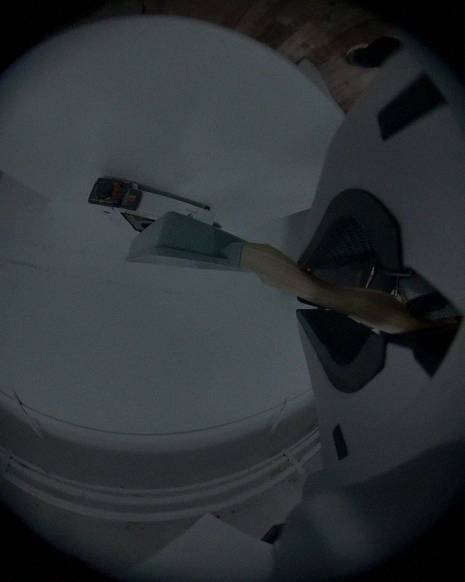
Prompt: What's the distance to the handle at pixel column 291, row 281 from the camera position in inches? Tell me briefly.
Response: Depth: 4.2 in.

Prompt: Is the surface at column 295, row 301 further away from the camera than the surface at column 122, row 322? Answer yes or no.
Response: Yes.

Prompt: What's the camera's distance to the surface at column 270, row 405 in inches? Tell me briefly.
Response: 45.3 in or so.

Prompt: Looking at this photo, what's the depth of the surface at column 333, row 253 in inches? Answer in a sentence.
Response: It's 3.1 in away.

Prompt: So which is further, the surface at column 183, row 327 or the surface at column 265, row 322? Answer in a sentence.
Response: I'd go with the surface at column 265, row 322.

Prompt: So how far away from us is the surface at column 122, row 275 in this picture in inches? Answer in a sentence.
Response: It's 19.5 in away.

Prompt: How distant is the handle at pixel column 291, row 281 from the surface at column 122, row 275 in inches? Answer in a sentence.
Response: I'd say 25.7 in.

